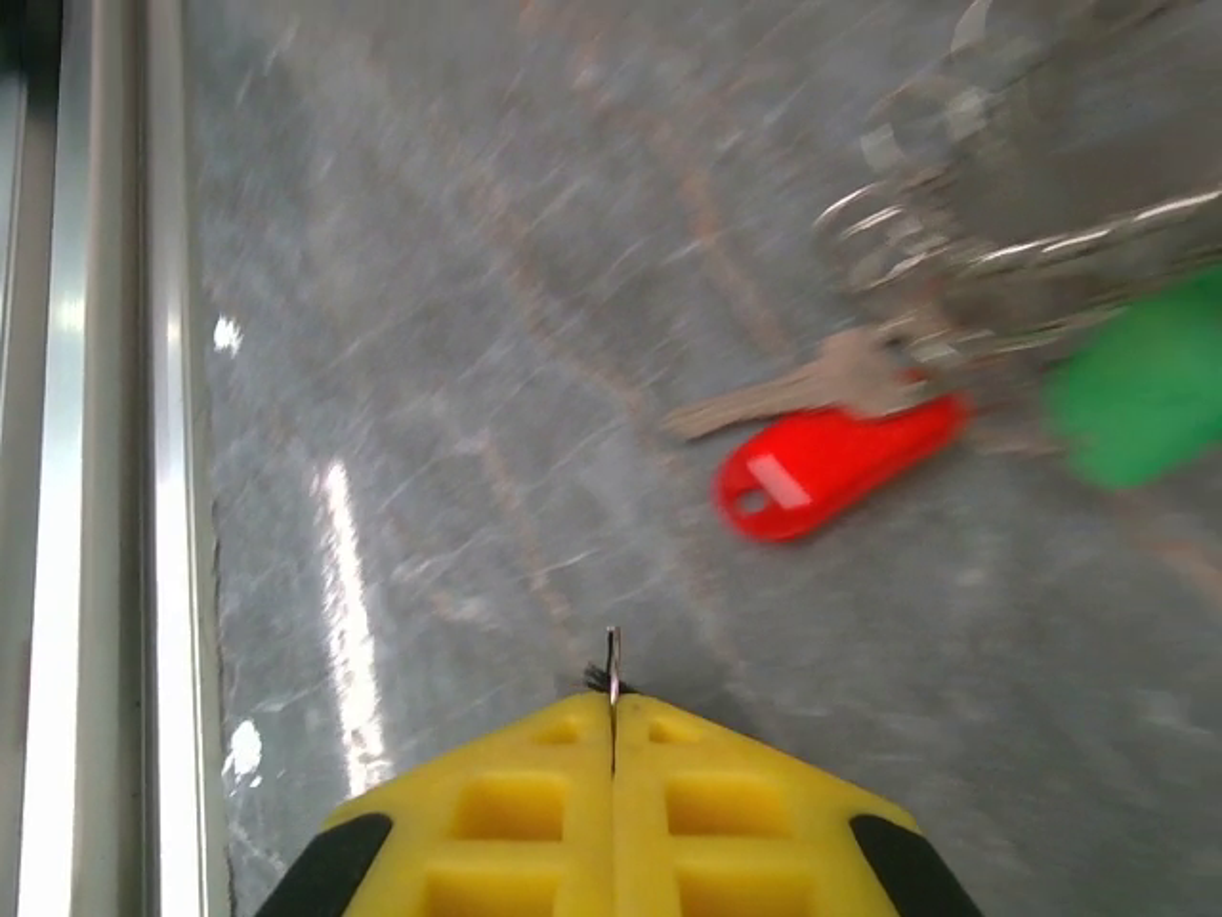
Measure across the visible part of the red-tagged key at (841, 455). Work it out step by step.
Real size ~ 1.8 cm
Endpoints: (813, 411), (866, 493)
Apparent size = sqrt((866 - 813)**2 + (493 - 411)**2) = 98 px
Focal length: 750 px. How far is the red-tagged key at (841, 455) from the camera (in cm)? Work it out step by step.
Distance from the camera = focal length * real size / apparent size = 750 * 1.8 / 98 = 13.8 cm
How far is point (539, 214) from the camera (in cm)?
16.7
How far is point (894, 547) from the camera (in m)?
0.137
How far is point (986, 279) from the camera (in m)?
0.157
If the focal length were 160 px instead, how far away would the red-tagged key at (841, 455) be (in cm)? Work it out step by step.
Distance from the camera = focal length * real size / apparent size = 160 * 1.8 / 98 = 2.9 cm
